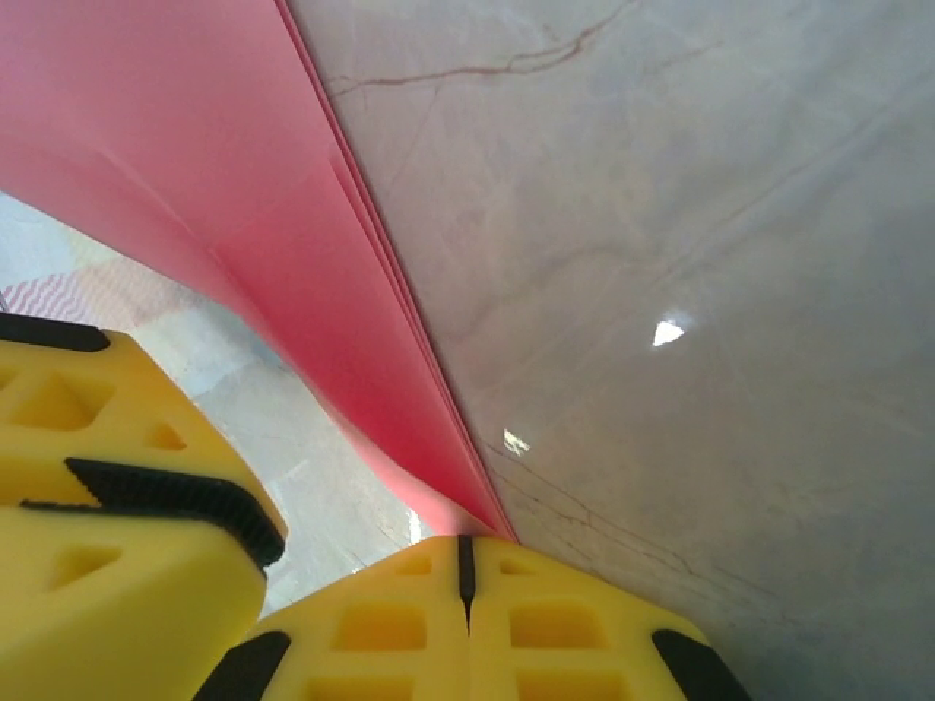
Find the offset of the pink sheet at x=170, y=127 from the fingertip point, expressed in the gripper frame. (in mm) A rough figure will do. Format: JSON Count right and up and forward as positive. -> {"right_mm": -51, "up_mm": 64, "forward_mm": 36}
